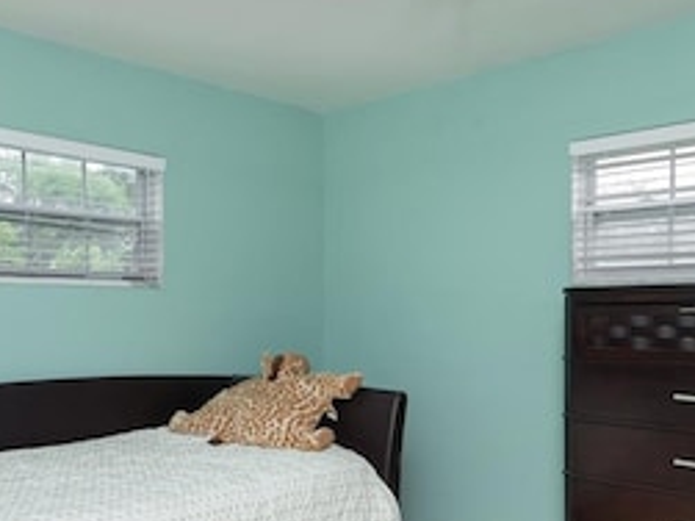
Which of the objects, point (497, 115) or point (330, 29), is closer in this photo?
point (330, 29)

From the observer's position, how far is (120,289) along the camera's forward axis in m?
3.18

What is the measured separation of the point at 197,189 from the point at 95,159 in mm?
592

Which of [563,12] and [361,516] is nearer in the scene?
[361,516]

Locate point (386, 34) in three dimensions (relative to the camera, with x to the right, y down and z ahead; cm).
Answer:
(11, -88, 316)

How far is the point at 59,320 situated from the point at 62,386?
285mm

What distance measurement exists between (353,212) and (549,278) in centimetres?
112

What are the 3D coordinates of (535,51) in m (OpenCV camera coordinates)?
(0.74, -0.86, 3.50)

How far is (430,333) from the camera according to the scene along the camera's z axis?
12.4 feet

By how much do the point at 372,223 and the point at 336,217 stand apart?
246 mm

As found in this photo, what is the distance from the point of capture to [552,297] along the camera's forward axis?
11.4 feet

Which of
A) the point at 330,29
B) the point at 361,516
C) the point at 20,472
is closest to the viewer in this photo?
the point at 20,472

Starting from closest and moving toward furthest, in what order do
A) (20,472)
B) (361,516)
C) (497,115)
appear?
(20,472) < (361,516) < (497,115)

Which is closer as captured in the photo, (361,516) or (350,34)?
(361,516)

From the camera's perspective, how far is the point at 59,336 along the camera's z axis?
9.53 ft

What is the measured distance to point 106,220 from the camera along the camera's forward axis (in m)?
3.15

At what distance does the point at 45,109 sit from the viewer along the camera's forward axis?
291 centimetres

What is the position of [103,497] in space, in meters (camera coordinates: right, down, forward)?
(-0.70, 0.68, 1.96)

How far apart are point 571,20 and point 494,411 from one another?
1.65m

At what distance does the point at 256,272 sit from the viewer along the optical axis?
12.6ft

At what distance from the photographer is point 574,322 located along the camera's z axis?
2.98 meters

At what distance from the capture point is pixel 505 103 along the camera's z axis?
12.1 ft

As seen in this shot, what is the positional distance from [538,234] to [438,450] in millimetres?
1114
